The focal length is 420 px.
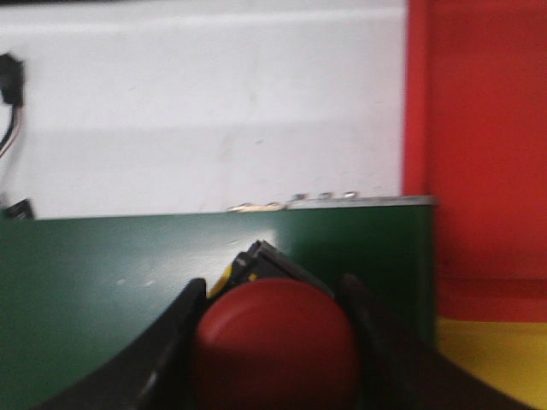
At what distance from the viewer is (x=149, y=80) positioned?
323 mm

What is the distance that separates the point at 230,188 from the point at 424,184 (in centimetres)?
13.1

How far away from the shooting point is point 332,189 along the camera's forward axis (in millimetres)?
297

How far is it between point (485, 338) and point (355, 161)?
14.0 cm

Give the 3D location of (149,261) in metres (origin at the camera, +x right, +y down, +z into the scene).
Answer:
(-0.066, 0.036, 0.230)

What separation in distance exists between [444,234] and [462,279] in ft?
0.100

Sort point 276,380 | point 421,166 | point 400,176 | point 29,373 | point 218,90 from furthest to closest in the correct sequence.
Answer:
1. point 218,90
2. point 400,176
3. point 421,166
4. point 29,373
5. point 276,380

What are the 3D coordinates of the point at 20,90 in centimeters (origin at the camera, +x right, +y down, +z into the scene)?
(-19.3, -8.1, 32.8)

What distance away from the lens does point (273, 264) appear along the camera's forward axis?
12.0 centimetres

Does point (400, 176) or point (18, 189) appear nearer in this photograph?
point (400, 176)

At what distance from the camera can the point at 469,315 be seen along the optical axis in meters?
0.246

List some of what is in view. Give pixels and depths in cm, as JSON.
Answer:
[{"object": "red button", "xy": [273, 346], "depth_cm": 8.3}, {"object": "yellow tray", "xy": [491, 354], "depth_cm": 26.7}, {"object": "red tray", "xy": [487, 137], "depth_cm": 29.3}]

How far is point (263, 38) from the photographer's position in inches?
12.62

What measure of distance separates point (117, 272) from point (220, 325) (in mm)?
162

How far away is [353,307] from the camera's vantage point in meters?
0.094

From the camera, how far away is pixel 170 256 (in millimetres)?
229

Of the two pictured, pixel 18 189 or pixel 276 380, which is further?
pixel 18 189

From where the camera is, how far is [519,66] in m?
0.304
